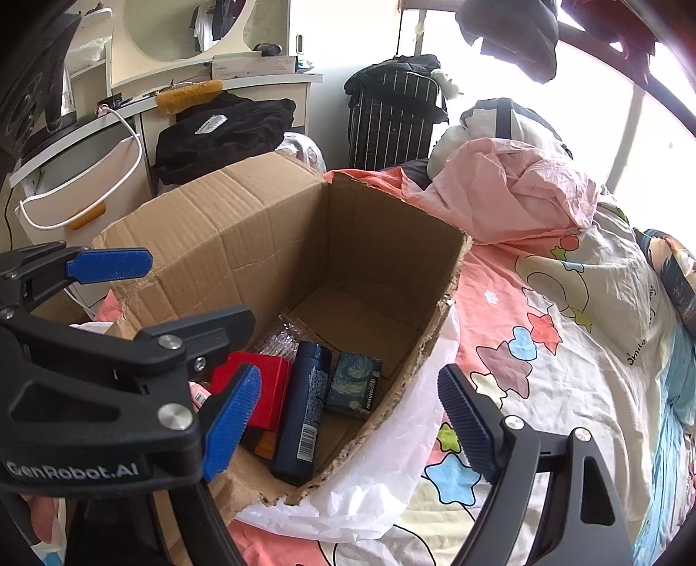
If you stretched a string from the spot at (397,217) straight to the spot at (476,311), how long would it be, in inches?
About 8.1 inches
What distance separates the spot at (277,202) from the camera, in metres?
About 0.230 metres
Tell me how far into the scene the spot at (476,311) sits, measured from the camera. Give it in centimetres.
About 36.6 centimetres
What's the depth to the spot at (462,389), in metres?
About 0.093 metres
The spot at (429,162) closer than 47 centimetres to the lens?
No
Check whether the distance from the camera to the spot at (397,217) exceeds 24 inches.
No
